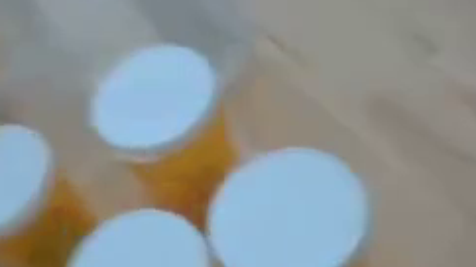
the round white cap near <154, 101> width across = 44 mm.
